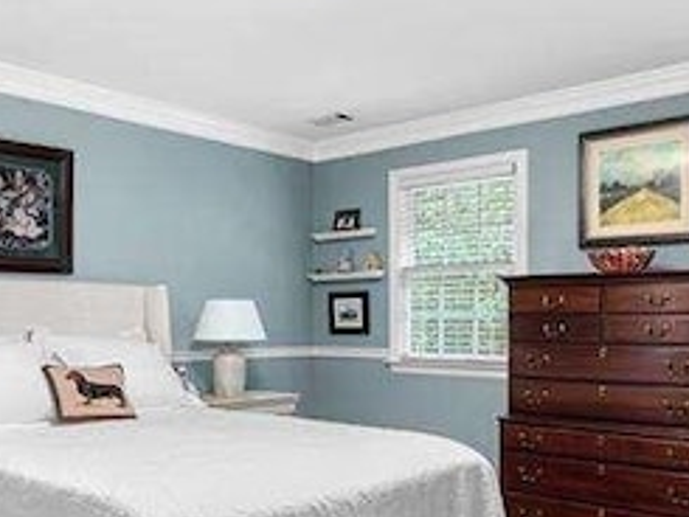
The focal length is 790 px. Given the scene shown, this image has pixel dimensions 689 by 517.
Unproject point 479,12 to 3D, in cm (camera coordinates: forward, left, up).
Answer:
(342, -54, 100)

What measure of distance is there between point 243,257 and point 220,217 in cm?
31

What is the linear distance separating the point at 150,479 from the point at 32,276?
7.19 feet

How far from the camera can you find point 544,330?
411 centimetres

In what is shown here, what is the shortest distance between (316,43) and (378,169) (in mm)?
1765

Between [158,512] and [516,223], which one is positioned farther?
[516,223]

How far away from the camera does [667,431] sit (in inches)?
145

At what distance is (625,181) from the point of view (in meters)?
4.38

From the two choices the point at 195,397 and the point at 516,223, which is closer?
the point at 195,397

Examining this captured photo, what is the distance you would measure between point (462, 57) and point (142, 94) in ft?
5.82

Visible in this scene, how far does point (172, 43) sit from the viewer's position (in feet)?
12.0

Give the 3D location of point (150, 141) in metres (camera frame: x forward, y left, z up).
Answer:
(4.65, 1.16, 0.68)

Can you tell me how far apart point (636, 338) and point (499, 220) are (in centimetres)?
131

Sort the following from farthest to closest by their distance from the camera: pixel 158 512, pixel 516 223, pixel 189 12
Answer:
pixel 516 223 > pixel 189 12 > pixel 158 512

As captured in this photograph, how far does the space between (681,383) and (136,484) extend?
2618mm

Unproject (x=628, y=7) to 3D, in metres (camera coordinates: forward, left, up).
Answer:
(3.40, -1.12, 1.00)

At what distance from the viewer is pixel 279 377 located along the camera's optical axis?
5.42 metres

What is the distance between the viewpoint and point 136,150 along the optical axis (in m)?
4.56

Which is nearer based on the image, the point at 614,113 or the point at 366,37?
the point at 366,37

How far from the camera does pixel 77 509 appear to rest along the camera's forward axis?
6.32 ft

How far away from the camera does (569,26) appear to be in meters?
3.61

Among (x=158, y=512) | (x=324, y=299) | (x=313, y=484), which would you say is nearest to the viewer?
(x=158, y=512)

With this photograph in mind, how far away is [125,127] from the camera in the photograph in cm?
451
